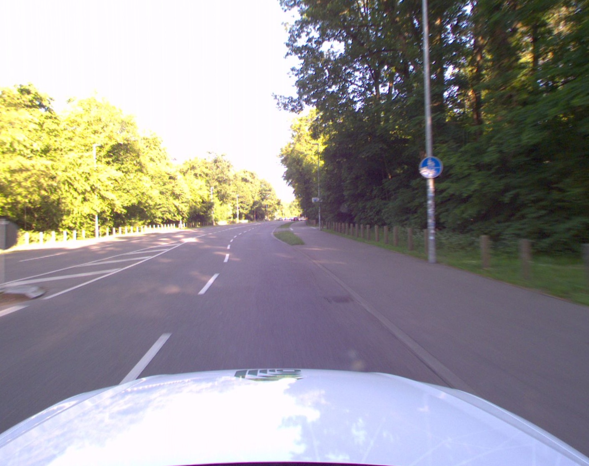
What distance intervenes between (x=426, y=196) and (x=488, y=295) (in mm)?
11594

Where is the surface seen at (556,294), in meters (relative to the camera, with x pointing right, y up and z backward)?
(4.37, -0.99, -7.28)

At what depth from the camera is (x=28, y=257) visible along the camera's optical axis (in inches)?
630

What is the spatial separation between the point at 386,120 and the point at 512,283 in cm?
1107

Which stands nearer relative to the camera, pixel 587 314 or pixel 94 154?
pixel 587 314

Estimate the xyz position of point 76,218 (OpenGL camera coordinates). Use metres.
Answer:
(-18.43, 1.20, -32.76)

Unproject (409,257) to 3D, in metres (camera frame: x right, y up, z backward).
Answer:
(3.55, -0.74, -13.23)

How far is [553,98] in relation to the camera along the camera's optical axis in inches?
393

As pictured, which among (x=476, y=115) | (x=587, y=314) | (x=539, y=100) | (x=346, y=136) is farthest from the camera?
(x=346, y=136)

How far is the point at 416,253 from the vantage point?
13928 mm

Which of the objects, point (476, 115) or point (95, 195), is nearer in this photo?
point (476, 115)

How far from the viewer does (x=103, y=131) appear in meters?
39.0

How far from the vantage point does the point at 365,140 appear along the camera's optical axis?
2803 cm

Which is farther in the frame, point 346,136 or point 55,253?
point 346,136

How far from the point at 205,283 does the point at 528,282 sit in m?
6.63

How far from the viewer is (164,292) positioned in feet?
27.2

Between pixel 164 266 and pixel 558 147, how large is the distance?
516 inches

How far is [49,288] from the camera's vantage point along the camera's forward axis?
8.66m

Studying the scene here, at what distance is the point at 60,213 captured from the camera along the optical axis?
1255 inches

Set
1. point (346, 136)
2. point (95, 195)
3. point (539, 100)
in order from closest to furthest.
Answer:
point (539, 100) → point (346, 136) → point (95, 195)

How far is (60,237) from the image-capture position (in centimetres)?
3084

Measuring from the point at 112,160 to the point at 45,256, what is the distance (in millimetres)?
28324

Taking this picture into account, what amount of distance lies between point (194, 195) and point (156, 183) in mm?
14734
